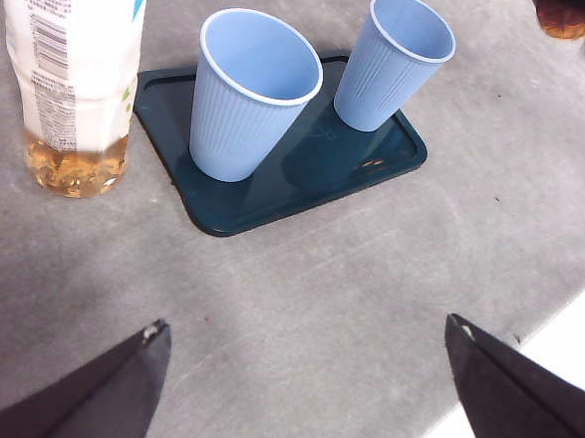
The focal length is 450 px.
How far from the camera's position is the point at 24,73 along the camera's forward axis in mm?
235

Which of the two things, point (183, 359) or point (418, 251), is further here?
point (418, 251)

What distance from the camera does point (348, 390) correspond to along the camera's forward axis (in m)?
0.326

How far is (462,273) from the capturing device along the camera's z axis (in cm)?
42.3

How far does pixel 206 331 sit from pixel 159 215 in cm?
9.4

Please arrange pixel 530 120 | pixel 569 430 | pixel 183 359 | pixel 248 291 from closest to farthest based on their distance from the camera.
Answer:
pixel 569 430 → pixel 183 359 → pixel 248 291 → pixel 530 120

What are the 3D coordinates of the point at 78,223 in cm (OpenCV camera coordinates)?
(-14.5, 0.3, 31.5)

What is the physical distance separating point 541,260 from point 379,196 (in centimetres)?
19.7

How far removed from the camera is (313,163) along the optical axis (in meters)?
0.416

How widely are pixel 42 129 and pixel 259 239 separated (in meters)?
0.164

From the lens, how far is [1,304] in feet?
0.901

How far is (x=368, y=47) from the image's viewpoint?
387 mm

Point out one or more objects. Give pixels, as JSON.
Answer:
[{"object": "cups", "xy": [254, 93]}]

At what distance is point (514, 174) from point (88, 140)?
1.519ft

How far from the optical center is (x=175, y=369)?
0.292 meters

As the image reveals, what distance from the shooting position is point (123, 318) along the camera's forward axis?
295mm

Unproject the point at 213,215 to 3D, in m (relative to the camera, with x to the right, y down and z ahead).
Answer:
(-0.060, -0.003, 0.349)

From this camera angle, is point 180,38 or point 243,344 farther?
point 180,38
